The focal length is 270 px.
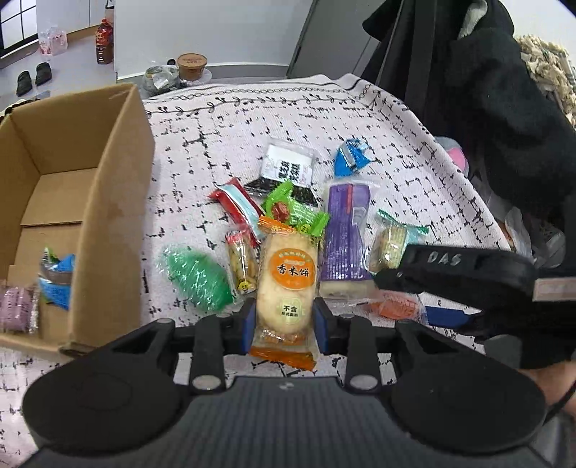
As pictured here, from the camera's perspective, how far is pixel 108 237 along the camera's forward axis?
0.129 metres

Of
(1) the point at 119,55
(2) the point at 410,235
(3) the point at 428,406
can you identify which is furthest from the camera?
(1) the point at 119,55

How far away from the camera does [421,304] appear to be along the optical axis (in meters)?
0.224

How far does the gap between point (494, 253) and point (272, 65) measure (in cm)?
147.8

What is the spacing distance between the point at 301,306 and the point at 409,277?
0.231 ft

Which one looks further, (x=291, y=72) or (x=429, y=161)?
(x=291, y=72)

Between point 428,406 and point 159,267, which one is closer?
point 428,406

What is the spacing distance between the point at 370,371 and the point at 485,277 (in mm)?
86

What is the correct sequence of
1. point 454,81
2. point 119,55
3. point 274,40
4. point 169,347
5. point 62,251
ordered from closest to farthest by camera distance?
point 169,347 → point 62,251 → point 454,81 → point 119,55 → point 274,40

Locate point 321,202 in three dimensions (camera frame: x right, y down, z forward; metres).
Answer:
(0.038, -0.039, 0.277)

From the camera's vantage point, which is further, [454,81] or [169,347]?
[454,81]

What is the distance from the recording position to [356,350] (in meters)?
0.076

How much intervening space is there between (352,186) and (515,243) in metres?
0.385

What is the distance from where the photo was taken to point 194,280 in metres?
0.177

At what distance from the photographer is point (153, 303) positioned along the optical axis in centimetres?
18.6

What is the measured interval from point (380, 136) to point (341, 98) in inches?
3.65

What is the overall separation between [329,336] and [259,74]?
1487mm

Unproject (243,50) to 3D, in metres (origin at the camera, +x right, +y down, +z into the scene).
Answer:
(-0.212, -0.950, 1.088)

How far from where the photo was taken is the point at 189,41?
926mm

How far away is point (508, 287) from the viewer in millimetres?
94

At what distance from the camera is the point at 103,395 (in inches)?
1.77

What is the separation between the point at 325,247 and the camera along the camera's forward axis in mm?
222

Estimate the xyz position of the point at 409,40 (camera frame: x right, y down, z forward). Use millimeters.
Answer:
(220, -352, 338)
